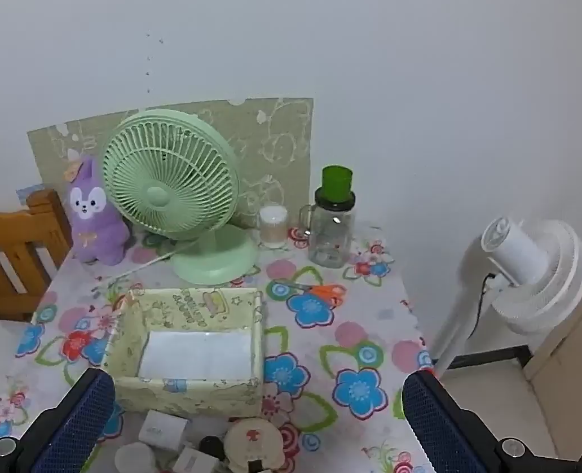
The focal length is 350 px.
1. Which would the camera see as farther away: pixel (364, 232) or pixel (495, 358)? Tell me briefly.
Comparing how far pixel (364, 232) and pixel (495, 358) are from the camera, the farther is pixel (495, 358).
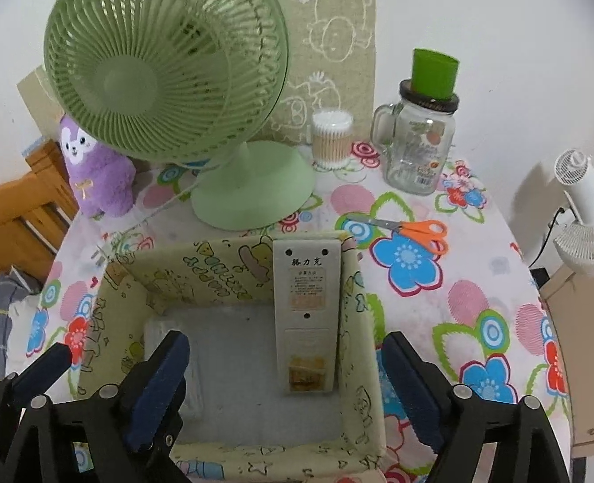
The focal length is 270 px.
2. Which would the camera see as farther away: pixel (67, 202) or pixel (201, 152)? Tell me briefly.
Comparing how far pixel (67, 202) and pixel (201, 152) are from the camera, the farther is pixel (67, 202).
